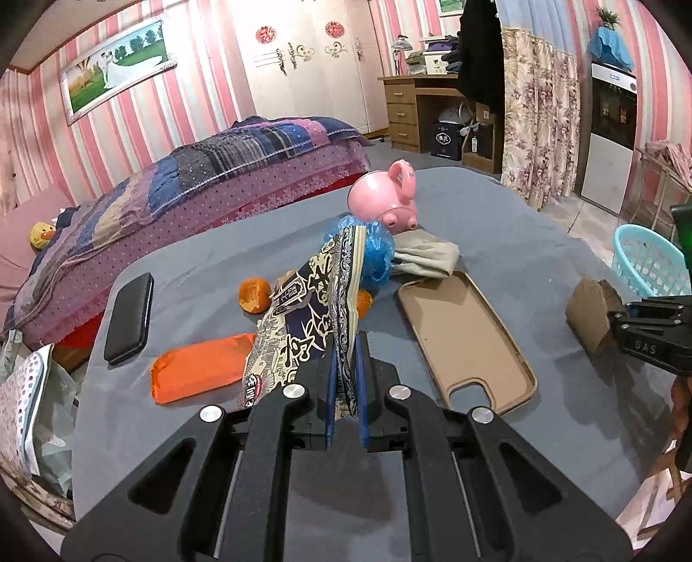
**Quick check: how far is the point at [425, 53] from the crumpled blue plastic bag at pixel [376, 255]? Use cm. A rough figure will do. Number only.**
260

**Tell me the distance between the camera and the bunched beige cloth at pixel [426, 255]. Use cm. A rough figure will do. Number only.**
25

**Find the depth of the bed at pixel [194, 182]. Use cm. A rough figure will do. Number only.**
92

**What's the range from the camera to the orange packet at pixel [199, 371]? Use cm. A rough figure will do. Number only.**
21

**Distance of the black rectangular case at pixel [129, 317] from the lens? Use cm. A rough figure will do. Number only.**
27

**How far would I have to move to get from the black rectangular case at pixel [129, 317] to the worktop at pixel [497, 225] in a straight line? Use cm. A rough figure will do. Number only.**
52

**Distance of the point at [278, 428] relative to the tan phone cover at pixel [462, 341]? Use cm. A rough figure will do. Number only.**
19

